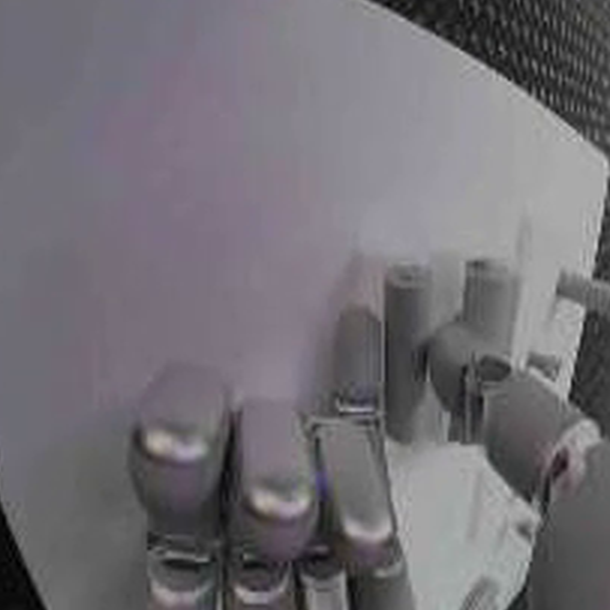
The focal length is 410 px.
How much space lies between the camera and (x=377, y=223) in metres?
0.140

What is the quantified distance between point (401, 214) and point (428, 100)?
0.037 meters

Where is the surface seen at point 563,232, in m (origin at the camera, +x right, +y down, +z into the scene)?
(0.166, -0.047, 0.234)

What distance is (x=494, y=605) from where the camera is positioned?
10.41 inches

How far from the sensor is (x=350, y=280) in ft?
0.449

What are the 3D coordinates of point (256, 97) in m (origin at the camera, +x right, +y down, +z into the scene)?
(-0.015, -0.045, 0.110)

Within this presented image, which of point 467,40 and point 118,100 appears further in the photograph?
point 467,40

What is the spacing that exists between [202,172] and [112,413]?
0.052 metres

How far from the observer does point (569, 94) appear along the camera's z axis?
217mm

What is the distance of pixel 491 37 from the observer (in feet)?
0.535

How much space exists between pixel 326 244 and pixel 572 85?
20.8 centimetres

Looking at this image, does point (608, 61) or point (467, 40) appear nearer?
point (467, 40)

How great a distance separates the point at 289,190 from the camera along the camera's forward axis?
120 mm

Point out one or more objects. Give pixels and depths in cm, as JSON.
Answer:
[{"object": "board", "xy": [166, 145], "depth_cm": 9.9}]

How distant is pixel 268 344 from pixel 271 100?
55mm

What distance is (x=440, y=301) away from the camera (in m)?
0.162

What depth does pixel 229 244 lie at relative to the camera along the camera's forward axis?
112 millimetres

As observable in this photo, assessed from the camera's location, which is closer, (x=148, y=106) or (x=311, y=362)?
(x=148, y=106)
